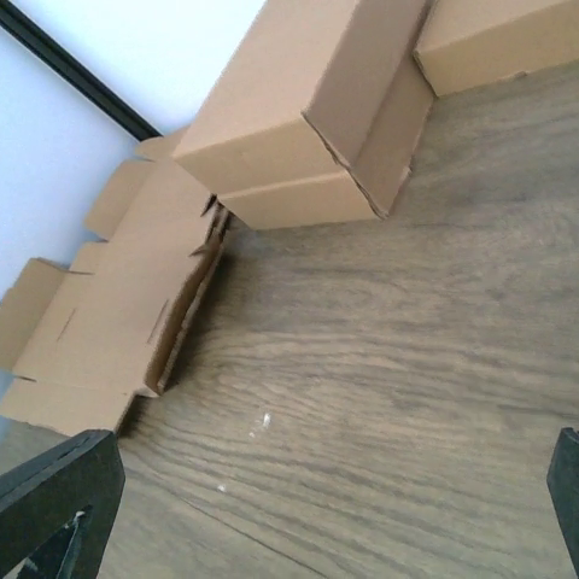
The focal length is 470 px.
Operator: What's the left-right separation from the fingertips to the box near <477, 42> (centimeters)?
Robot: Right 12.2 cm
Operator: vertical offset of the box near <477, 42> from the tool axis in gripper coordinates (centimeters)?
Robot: Up 9.4 cm
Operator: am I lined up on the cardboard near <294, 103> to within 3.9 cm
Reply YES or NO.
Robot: NO
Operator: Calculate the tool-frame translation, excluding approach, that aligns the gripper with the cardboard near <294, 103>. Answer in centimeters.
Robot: Left 3.1 cm / up 4.9 cm
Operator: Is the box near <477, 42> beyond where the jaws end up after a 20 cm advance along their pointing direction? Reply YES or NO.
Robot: YES
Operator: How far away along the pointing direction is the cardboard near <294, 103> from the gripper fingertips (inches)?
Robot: Approx. 12.3 in
